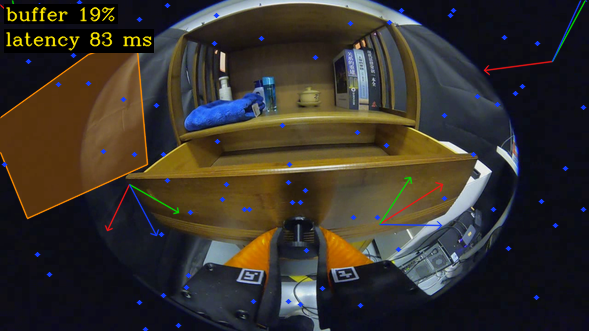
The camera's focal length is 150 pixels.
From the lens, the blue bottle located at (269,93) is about 0.444 m away.
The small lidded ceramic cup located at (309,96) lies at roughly 0.461 m from the camera.
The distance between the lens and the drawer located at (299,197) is 0.135 m.
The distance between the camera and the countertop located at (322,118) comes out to 0.258 m.
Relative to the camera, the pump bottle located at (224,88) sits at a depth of 0.408 m.
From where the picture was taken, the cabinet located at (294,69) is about 0.474 m away.
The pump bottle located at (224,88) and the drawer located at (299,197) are 0.526 m apart.
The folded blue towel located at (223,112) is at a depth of 0.261 m.
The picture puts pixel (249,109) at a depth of 0.302 m.
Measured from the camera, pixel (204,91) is 0.330 m away.
